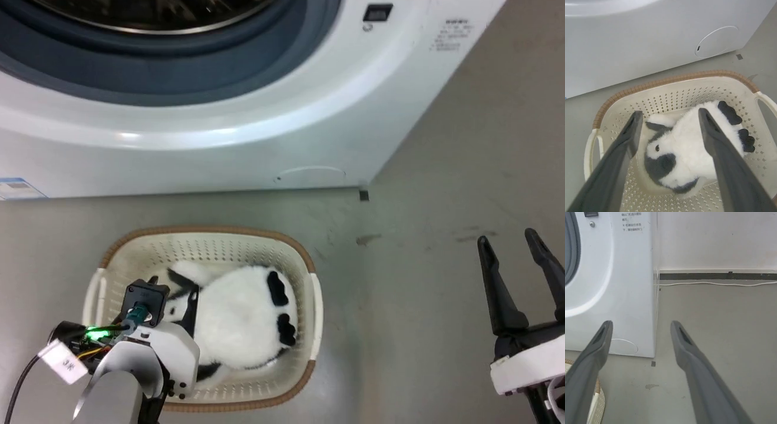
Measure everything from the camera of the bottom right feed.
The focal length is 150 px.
What's the z-distance of the point at (641, 354) from the camera (cm)? Format: JSON
=> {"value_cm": 50.7}
What's the z-distance of the grey gasket @ (568, 271) from the camera (cm)? Format: JSON
=> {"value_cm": 27.0}
What's the z-distance of the point at (620, 378) from the camera (cm)? Format: JSON
=> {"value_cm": 49.1}
